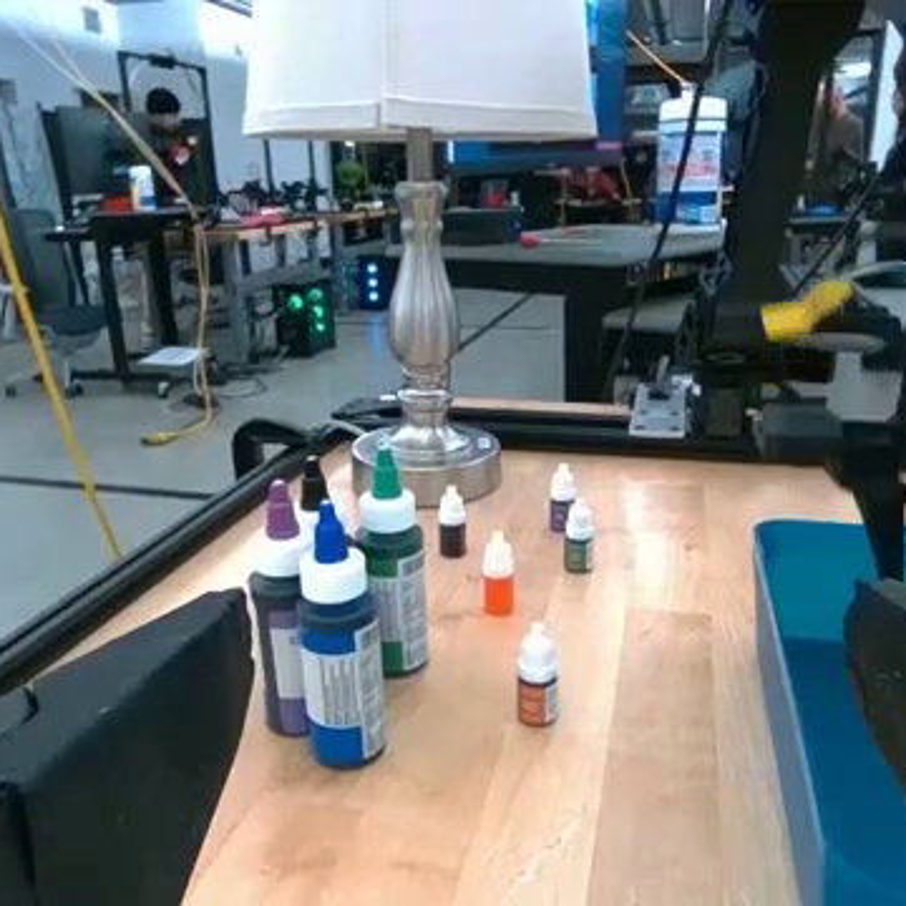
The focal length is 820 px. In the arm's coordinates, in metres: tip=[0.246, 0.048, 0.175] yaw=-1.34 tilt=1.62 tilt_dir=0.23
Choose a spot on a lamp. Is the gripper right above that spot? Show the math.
Lamp: at (373, 71)
Going straight down, the gripper lands: below the image
Gap right in the image ≈ -0.062 m
Gap up in the image ≈ 0.416 m
Image right, in the arm's axes = (cos(yaw), sin(yaw)) = (cos(-1.34), sin(-1.34)) = (0.229, -0.973)
Image up, in the arm's axes = (-sin(yaw), cos(yaw)) = (0.973, 0.229)
Move = gap right · image right + gap up · image up = -0.062 · (0.229, -0.973) + 0.416 · (0.973, 0.229) = (0.391, 0.156) m
New position = tip + move = (0.246, 0.048) + (0.391, 0.156) = (0.637, 0.204) m
Distance to move = √(0.391² + 0.156²) = 0.421 m
Lined up (within 0.02 m)? 0.421 ≥ 0.02, so no
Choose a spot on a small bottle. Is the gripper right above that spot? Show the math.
Small bottle: at (537, 663)
Going straight down, the gripper lands: below the image
Gap right in the image ≈ 0.019 m
Gap up in the image ≈ 0.239 m
Image right, in the arm's axes = (cos(yaw), sin(yaw)) = (cos(-1.34), sin(-1.34)) = (0.229, -0.973)
Image up, in the arm's axes = (-sin(yaw), cos(yaw)) = (0.973, 0.229)
Move = gap right · image right + gap up · image up = 0.019 · (0.229, -0.973) + 0.239 · (0.973, 0.229) = (0.237, 0.036) m
New position = tip + move = (0.246, 0.048) + (0.237, 0.036) = (0.483, 0.084) m
Distance to move = √(0.237² + 0.036²) = 0.240 m
Lined up (within 0.02 m)? 0.240 ≥ 0.02, so no
